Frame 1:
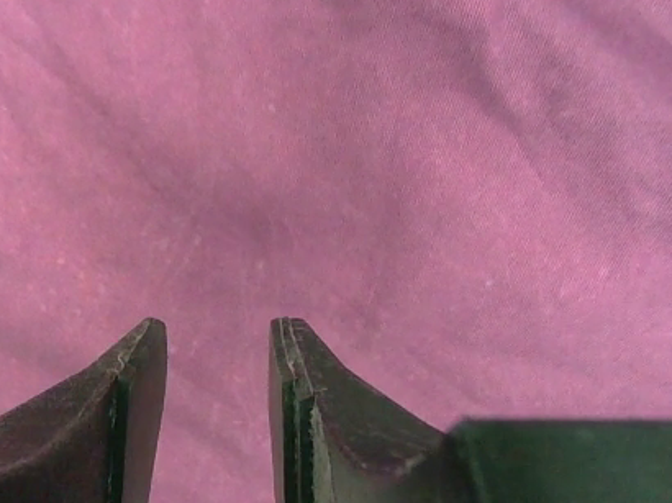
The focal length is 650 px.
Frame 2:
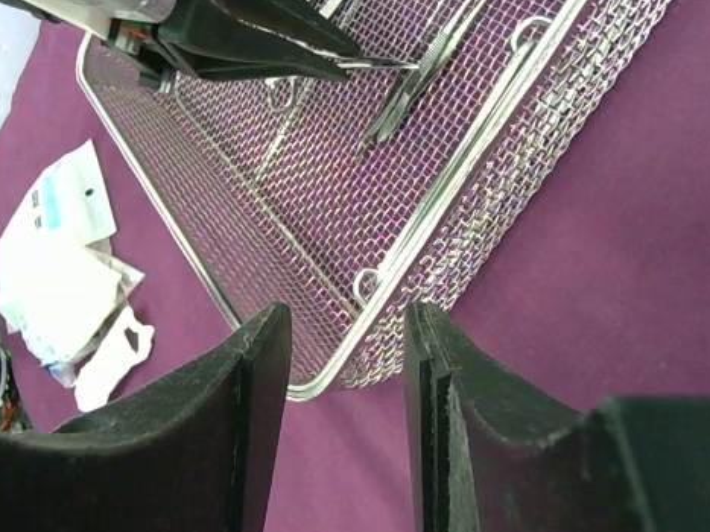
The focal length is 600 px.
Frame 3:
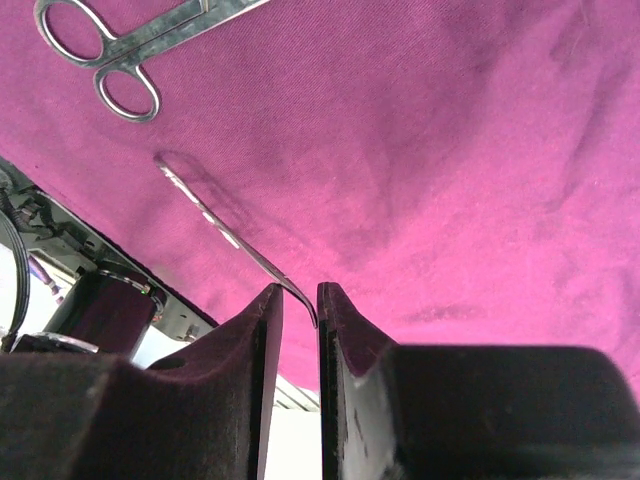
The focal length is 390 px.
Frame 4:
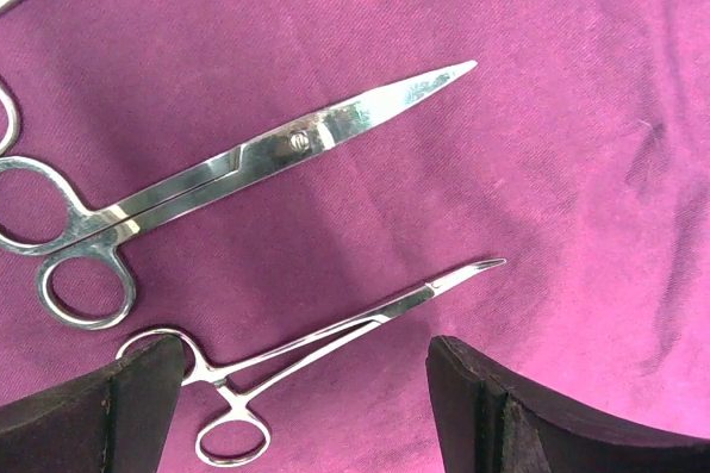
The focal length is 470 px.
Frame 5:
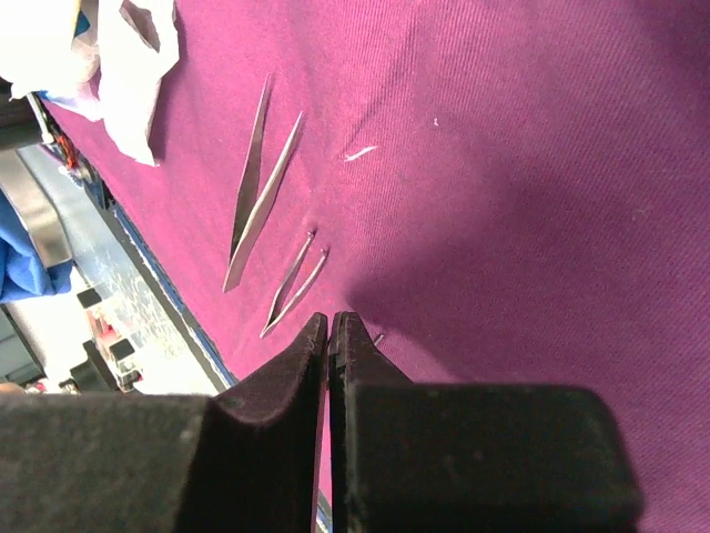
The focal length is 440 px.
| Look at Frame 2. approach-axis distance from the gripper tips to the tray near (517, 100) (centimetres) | 8.2 |
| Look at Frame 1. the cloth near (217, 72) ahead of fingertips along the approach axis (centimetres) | 6.7 |
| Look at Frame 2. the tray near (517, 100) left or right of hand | right |
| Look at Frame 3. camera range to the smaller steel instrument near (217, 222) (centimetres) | 22.4 |
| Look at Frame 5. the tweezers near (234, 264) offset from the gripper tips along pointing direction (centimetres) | 5.5 |
